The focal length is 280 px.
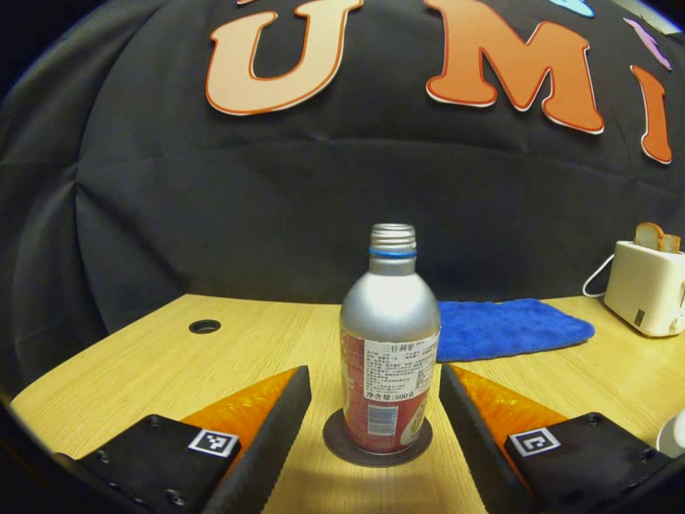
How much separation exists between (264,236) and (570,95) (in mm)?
629

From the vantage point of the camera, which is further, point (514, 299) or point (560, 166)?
point (514, 299)

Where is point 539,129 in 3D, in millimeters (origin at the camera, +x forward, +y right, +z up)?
(330, 320, 245)

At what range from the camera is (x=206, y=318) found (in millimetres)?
421

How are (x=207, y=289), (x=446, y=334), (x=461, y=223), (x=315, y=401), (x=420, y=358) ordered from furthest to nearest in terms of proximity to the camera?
(x=207, y=289) → (x=461, y=223) → (x=446, y=334) → (x=315, y=401) → (x=420, y=358)

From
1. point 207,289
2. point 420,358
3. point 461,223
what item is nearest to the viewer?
point 420,358

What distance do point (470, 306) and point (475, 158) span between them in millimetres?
271

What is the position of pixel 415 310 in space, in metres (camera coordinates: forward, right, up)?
(0.131, 0.036, -0.030)

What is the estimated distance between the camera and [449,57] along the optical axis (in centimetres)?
31.1

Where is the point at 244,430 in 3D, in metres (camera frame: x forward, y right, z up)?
(0.088, -0.042, -0.080)

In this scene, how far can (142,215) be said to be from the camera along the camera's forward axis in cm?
44.2

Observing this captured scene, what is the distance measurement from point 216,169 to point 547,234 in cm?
59.3

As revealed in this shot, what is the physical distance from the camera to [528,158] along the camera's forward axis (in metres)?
0.35

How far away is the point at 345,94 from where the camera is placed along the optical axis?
35.8 centimetres

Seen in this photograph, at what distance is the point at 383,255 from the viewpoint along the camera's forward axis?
140 mm

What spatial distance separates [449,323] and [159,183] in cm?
56.8

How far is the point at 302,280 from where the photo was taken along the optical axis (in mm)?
477

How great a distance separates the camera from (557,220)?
38.4 cm

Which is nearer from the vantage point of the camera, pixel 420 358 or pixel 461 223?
pixel 420 358

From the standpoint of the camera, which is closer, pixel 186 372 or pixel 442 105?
pixel 186 372

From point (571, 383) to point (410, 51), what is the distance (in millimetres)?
572

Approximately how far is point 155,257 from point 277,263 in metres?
0.28

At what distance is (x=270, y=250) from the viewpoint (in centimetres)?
46.2
